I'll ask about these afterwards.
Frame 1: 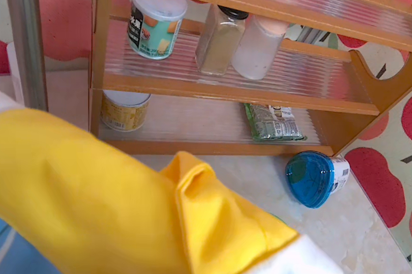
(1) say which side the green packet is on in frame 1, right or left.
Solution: right
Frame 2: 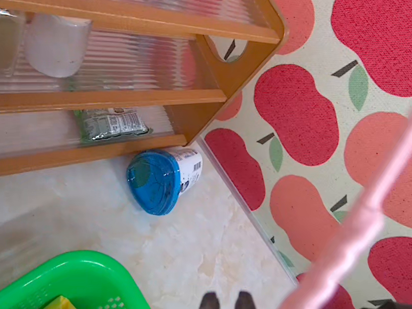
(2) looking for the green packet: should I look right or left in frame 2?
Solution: left
